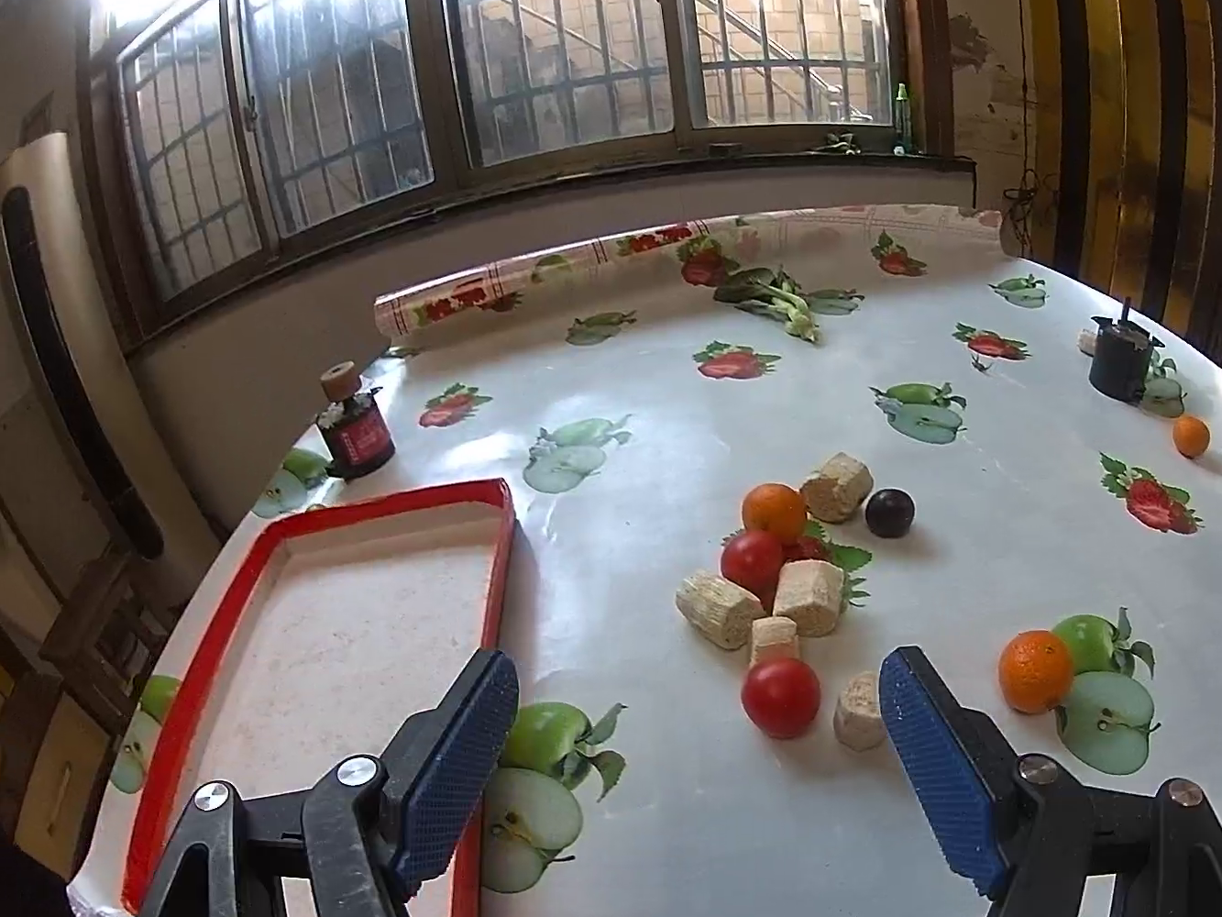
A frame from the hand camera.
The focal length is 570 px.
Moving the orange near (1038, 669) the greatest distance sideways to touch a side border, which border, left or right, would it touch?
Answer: Left
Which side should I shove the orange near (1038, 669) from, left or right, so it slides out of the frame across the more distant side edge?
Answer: Right
